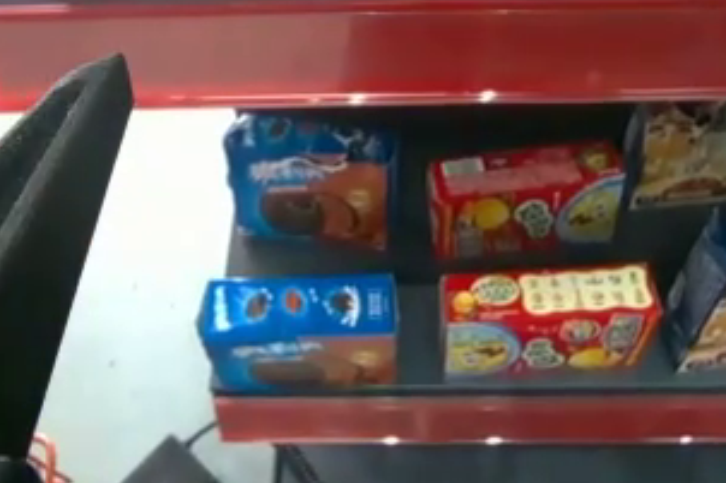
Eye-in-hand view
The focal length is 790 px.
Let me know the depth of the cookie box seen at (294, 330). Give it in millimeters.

Around 527 mm.

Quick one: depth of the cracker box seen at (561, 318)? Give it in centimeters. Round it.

Around 53 cm.

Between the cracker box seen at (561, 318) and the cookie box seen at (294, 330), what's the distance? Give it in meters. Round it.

Around 0.18 m.

